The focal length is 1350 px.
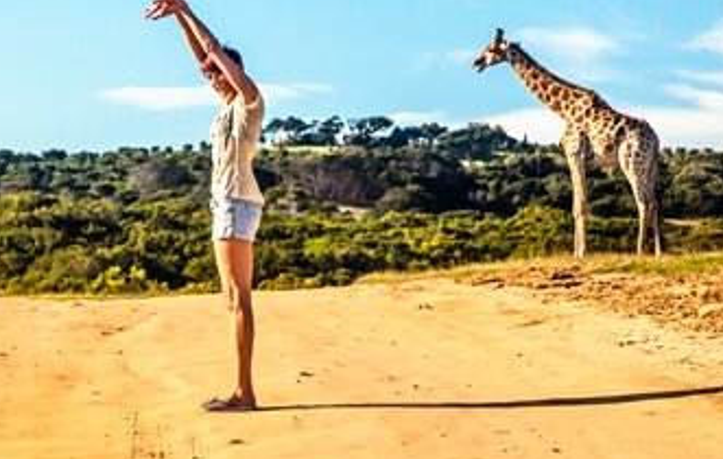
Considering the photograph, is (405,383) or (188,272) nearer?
(405,383)

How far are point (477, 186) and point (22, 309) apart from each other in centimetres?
3538

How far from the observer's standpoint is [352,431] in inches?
288

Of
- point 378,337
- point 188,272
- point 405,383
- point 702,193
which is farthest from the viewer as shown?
point 702,193

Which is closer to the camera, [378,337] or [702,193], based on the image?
[378,337]

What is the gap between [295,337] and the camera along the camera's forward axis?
38.7 feet

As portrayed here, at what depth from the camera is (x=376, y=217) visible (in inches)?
1695

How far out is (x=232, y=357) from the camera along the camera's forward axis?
10616 mm

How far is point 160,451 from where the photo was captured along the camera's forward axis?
7092 mm

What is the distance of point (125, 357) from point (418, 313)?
3642mm

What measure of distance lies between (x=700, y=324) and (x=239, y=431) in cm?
506

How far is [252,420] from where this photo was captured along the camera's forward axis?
773cm

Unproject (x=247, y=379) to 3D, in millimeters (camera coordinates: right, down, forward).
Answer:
(-680, 896, 8101)

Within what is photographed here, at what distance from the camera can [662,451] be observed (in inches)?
270

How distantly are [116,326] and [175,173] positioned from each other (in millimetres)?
42313

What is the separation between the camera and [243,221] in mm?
8096

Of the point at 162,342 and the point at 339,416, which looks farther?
the point at 162,342

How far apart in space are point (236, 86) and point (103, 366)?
133 inches

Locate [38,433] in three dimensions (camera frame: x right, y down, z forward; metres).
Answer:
(-1.80, 1.14, 7.44)

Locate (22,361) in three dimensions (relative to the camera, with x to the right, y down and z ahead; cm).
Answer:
(-266, 104, 1049)

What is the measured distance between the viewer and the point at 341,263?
2879 cm

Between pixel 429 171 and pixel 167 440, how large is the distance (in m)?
46.9

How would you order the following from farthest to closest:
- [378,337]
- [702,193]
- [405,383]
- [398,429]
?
[702,193]
[378,337]
[405,383]
[398,429]
